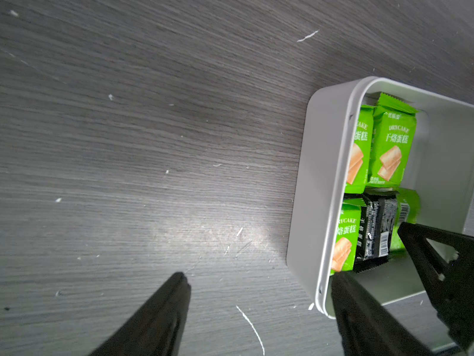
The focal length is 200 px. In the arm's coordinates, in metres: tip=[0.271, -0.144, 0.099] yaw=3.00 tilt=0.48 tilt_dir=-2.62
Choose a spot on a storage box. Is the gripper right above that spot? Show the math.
Storage box: at (446, 162)
Going straight down, the gripper lands at: (216, 217)
Error right in the picture ~ 0.260 m
Error up in the picture ~ 0.035 m
Picture right, in the arm's axes = (cos(yaw), sin(yaw)) = (cos(3.00), sin(3.00)) = (-0.990, 0.141)
Picture up, in the arm's axes = (-sin(yaw), cos(yaw)) = (-0.141, -0.990)
Move = error right * picture right + error up * picture up = 0.260 * (-0.990, 0.141) + 0.035 * (-0.141, -0.990) = (-0.262, 0.002) m
Goal = tip + move = (0.271, -0.144) + (-0.262, 0.002) = (0.009, -0.142) m
Distance to move = sqrt((-0.262)**2 + 0.002**2) = 0.262 m
Lined up (within 0.02 m)? 0.262 >= 0.02, so no
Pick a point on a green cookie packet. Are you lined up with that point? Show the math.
Green cookie packet: at (349, 223)
Going straight down, the gripper lands at: (216, 217)
Error right in the picture ~ 0.116 m
Error up in the picture ~ -0.010 m
Picture right, in the arm's axes = (cos(yaw), sin(yaw)) = (cos(3.00), sin(3.00)) = (-0.990, 0.141)
Picture up, in the arm's axes = (-sin(yaw), cos(yaw)) = (-0.141, -0.990)
Move = error right * picture right + error up * picture up = 0.116 * (-0.990, 0.141) + (-0.010) * (-0.141, -0.990) = (-0.113, 0.026) m
Goal = tip + move = (0.271, -0.144) + (-0.113, 0.026) = (0.158, -0.118) m
Distance to move = sqrt((-0.113)**2 + 0.026**2) = 0.116 m
Lined up (within 0.02 m)? 0.116 >= 0.02, so no
